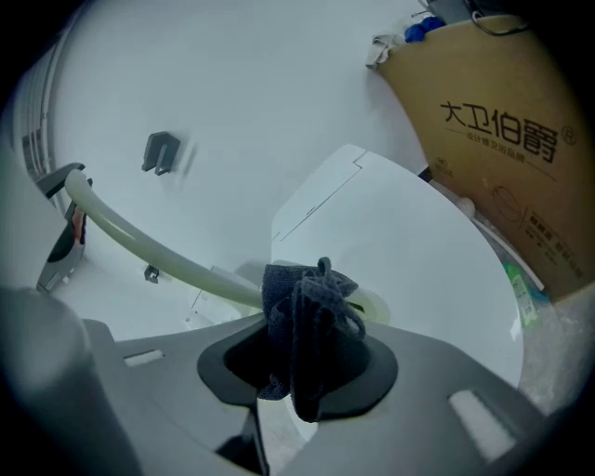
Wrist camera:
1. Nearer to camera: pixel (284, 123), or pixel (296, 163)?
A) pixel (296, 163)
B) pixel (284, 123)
B)
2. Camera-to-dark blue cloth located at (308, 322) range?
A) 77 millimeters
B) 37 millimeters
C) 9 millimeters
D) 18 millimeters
A)
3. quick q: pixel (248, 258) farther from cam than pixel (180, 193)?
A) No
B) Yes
B)
